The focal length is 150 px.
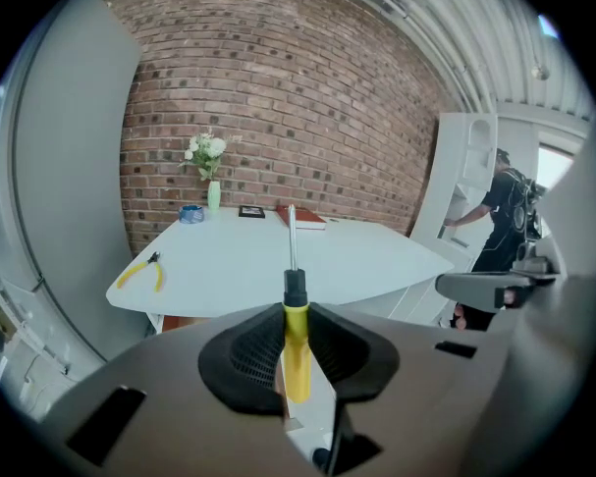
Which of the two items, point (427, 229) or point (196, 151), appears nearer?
point (196, 151)

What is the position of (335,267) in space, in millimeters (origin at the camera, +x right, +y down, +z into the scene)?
(94, 74, 365)

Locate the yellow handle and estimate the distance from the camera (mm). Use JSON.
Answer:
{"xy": [298, 344], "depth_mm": 106}

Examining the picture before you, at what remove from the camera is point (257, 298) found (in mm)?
226

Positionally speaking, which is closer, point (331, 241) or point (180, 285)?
point (180, 285)

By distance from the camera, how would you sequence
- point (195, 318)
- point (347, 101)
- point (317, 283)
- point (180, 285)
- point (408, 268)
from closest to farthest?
point (195, 318), point (180, 285), point (317, 283), point (408, 268), point (347, 101)

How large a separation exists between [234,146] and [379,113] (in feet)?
2.959

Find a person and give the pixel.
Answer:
(500, 224)

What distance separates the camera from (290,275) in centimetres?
10.9

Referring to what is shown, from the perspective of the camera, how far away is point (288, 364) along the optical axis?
0.357ft

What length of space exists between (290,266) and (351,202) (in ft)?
2.457

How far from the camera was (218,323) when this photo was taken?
7.3cm

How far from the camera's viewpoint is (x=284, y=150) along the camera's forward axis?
65.1 centimetres

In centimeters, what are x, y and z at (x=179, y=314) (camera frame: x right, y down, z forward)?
(-16.8, 10.9, 16.3)

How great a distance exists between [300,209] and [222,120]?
1.846 feet

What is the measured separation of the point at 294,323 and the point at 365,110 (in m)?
1.083

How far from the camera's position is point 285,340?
0.107 m

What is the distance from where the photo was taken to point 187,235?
0.352 meters

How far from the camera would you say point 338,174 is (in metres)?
0.801
